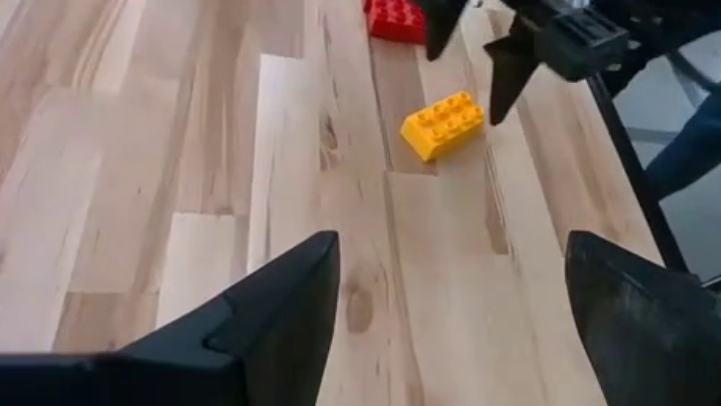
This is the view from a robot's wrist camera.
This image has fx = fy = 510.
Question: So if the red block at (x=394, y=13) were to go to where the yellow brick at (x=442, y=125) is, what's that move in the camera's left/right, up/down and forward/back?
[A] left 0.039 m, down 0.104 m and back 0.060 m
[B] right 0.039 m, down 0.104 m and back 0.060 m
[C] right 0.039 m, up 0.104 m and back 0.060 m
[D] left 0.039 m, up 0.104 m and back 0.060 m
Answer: B

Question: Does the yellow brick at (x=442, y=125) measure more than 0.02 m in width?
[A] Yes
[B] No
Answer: A

